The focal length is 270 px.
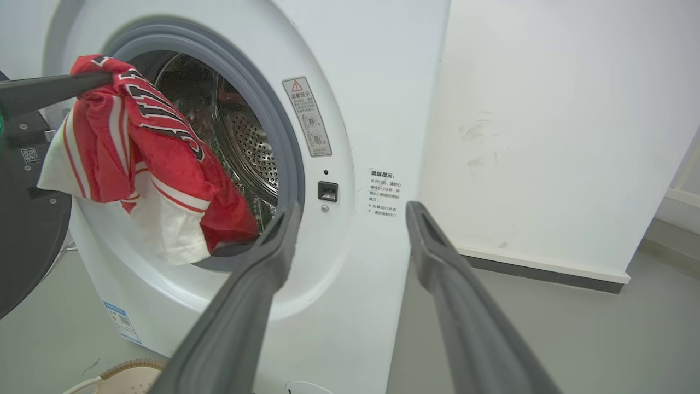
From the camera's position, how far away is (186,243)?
0.273 m

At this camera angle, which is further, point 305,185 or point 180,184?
point 305,185

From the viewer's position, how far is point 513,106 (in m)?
0.720

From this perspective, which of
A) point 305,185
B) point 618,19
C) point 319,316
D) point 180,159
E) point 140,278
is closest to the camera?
point 180,159

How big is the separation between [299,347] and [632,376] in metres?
0.775

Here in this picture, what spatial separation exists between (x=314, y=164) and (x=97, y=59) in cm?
21.1

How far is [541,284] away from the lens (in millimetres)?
851

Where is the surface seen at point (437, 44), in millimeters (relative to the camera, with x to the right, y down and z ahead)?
(69, -115, 204)

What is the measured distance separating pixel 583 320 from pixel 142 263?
108.0cm

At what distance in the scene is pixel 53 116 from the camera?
378mm

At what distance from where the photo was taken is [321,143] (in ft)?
0.934

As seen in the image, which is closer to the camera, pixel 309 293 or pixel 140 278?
pixel 309 293

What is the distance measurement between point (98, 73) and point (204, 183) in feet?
0.417

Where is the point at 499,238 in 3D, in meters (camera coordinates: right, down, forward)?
(0.488, 0.141, 0.859)

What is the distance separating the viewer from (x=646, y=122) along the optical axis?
63.2 cm

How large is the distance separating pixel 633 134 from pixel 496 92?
35.7 cm

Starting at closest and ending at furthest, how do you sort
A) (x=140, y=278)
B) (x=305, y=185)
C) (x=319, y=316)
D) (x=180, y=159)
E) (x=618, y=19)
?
1. (x=180, y=159)
2. (x=305, y=185)
3. (x=319, y=316)
4. (x=140, y=278)
5. (x=618, y=19)

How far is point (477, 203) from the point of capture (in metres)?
0.845

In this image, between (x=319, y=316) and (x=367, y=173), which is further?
(x=319, y=316)

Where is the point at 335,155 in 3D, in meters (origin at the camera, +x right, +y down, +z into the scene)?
(-0.013, -0.042, 0.284)

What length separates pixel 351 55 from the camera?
0.224 m

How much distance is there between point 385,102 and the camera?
0.231 metres

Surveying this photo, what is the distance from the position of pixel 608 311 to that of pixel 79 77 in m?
1.208
